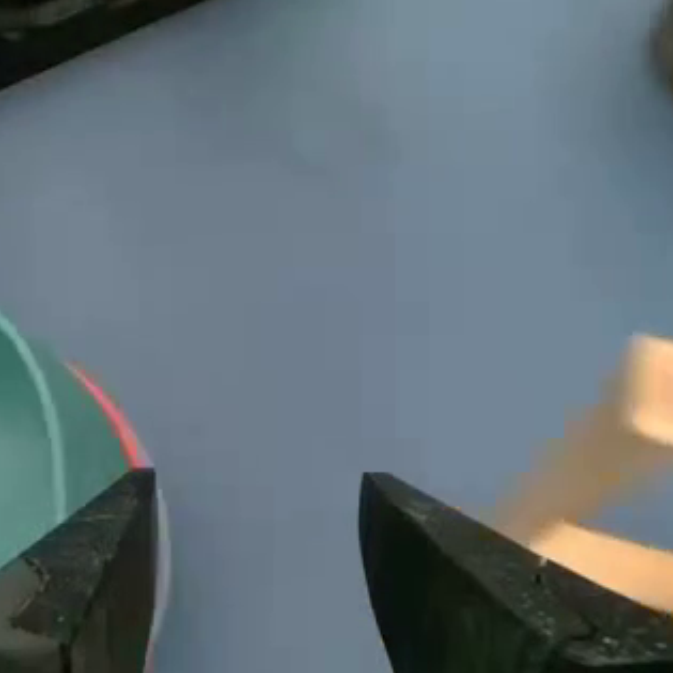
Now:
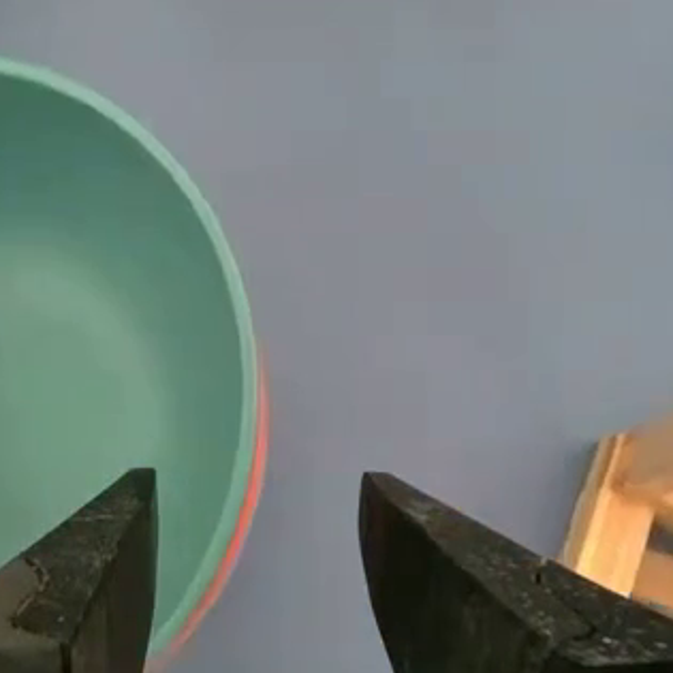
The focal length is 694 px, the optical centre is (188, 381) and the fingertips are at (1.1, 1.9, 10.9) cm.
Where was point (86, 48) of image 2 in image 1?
[41, 260]
